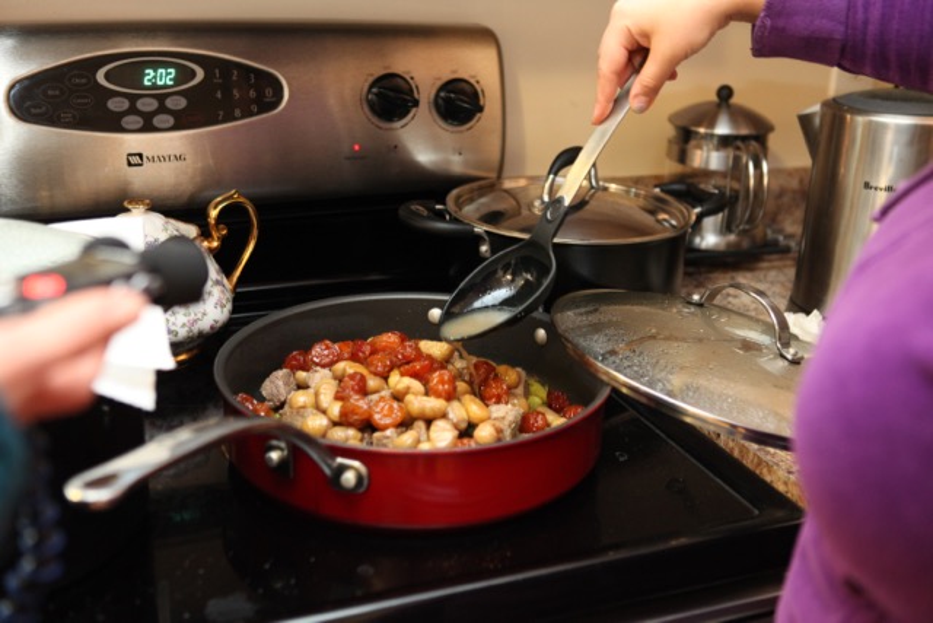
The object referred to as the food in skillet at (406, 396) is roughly 26.2 centimeters long.
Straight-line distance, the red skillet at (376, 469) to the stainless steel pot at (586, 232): 41.4 centimeters.
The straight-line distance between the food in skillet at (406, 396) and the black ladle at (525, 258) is 16.2 centimeters.
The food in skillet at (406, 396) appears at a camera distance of 108.5 centimeters.
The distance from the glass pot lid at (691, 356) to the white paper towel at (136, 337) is 41.9 centimeters.
